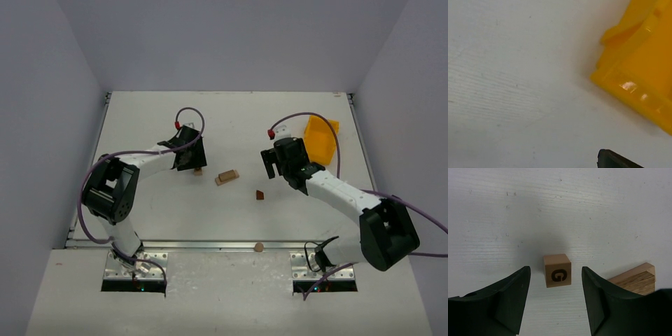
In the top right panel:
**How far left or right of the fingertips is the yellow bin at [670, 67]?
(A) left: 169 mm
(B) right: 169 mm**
(B) right: 169 mm

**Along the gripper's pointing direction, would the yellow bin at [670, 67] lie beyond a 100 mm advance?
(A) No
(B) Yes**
(B) Yes

